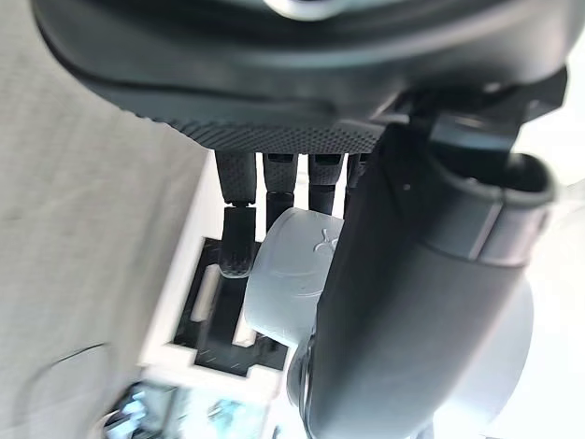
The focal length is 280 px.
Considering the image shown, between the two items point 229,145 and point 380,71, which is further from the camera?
point 229,145

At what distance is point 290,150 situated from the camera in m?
0.096

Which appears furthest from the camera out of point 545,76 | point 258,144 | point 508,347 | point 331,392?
point 508,347

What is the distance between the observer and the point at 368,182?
0.183 feet

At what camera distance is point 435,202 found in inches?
1.68

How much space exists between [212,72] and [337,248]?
0.044m

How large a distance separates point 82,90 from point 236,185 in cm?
100.2

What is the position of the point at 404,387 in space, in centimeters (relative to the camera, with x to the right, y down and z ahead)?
(2.4, 3.6, 5.7)

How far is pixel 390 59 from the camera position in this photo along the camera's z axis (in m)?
0.042

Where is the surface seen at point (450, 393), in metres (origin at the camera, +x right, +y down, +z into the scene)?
(0.035, 0.038, 0.058)

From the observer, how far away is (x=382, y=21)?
0.038m

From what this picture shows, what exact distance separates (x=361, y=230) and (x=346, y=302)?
0.017 metres

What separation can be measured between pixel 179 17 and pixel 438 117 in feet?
0.133

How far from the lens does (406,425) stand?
6.4 centimetres

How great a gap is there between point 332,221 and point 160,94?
99 millimetres

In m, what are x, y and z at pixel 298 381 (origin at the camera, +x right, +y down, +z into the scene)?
(0.002, 0.060, 0.100)

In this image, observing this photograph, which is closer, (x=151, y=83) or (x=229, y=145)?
(x=151, y=83)

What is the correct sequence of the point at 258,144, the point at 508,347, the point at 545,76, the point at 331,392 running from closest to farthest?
the point at 545,76 → the point at 331,392 → the point at 258,144 → the point at 508,347

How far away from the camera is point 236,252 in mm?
133

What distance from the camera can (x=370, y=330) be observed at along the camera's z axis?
0.179ft

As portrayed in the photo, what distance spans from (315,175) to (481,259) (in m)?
0.105

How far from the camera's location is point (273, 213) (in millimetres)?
157

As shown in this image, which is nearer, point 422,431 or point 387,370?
point 387,370
